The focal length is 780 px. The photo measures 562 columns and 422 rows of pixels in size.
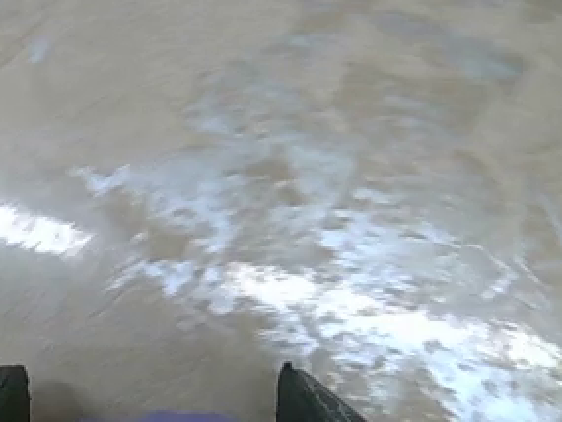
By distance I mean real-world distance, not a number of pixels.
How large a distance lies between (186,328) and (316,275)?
2.8 cm

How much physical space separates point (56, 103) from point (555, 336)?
0.366 feet

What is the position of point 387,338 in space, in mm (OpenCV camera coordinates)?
(21, 25, 157)

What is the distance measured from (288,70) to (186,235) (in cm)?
4.1

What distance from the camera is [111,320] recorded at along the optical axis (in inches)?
6.06

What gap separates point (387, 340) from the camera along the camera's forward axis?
15.7cm

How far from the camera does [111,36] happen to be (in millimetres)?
166

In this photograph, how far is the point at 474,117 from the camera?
0.550 ft

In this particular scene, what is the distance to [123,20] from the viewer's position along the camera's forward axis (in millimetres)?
167

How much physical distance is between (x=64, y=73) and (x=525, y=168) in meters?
0.097

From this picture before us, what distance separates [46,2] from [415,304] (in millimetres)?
100

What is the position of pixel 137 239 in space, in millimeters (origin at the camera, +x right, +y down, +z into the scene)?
(-30, 6, 158)

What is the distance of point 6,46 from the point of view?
16.4 centimetres

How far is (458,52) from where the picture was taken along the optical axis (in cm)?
17.0

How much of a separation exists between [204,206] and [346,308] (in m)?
0.035

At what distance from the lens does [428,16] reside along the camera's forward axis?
171 mm

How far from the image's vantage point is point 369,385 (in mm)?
155

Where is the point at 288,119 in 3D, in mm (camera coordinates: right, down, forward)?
(1, -19, 165)
